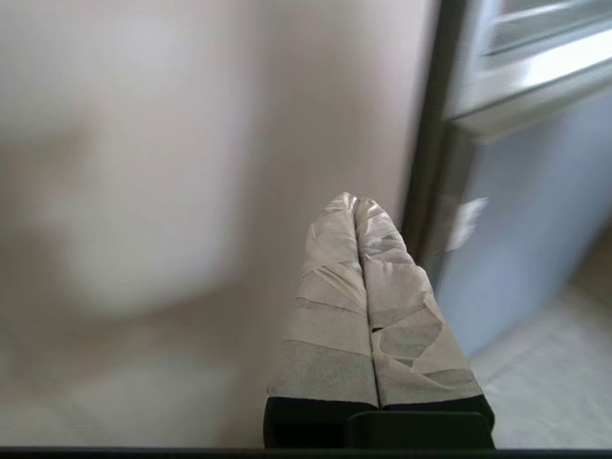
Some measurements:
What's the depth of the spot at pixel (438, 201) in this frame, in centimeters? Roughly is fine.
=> 55 cm.
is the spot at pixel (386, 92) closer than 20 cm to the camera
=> No.
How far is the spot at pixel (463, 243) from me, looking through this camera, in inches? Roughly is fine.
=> 24 in.
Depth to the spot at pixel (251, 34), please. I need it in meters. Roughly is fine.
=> 0.31 m.
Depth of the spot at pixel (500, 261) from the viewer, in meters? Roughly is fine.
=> 0.74 m.
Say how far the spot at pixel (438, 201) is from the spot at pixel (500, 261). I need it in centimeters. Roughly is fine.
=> 27 cm.
